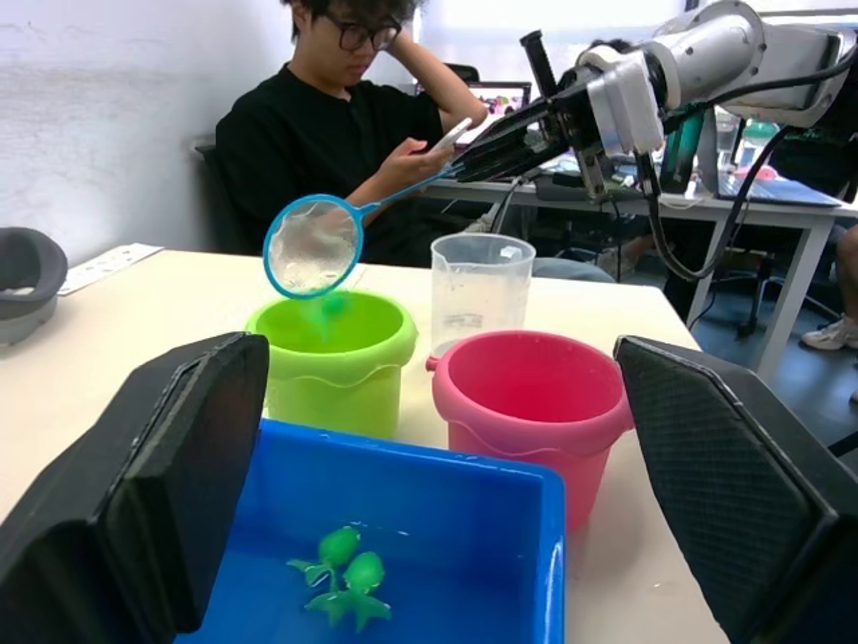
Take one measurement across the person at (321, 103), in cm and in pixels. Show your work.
Real size ~ 45.2 cm
Endpoints: (217, 147), (433, 56)
Size in the image = sqrt((433 - 217)**2 + (147 - 56)**2) = 234 px
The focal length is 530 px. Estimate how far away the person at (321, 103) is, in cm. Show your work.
Distance from the camera = focal length * real size / size in the image = 530 * 45.2 / 234 = 102.4 cm
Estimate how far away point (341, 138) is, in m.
0.97
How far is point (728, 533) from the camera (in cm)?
6.7
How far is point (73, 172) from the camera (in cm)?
69.2
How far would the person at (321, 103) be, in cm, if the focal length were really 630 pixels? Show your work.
Distance from the camera = focal length * real size / size in the image = 630 * 45.2 / 234 = 121.7 cm
